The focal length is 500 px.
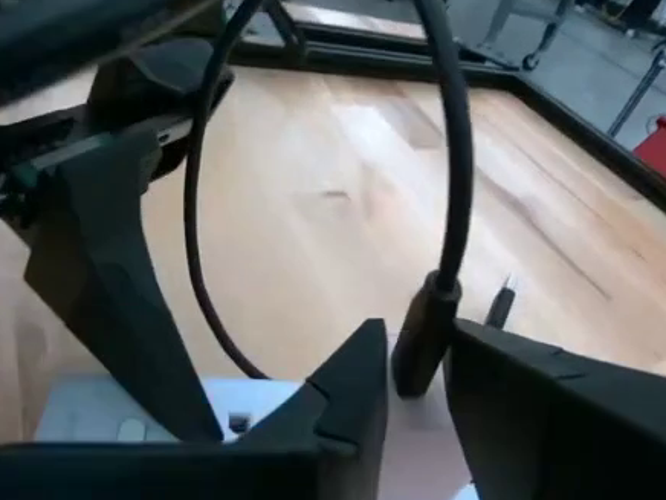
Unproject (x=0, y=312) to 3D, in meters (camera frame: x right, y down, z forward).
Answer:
(-0.124, 0.023, 0.191)

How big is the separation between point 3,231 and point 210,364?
110 millimetres

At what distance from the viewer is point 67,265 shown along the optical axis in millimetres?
129

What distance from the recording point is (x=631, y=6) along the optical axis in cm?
422.9

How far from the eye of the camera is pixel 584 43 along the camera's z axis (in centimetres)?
411.5

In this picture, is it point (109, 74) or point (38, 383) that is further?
point (38, 383)

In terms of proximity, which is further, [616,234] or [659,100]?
[659,100]

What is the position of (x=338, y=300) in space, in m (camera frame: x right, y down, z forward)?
(0.003, 0.025, 0.241)

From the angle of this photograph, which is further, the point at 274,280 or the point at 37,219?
the point at 274,280

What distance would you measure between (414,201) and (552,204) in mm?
132

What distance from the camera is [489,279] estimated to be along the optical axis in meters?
0.287

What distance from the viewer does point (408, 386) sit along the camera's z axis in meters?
0.102

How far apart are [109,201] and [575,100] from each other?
130.37 inches

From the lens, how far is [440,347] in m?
0.096

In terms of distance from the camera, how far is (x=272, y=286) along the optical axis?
237mm

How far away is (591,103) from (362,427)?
11.275ft

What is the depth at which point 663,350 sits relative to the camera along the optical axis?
279 mm

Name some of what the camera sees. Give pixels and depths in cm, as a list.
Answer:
- black USB plug (422, 340): 9.6 cm
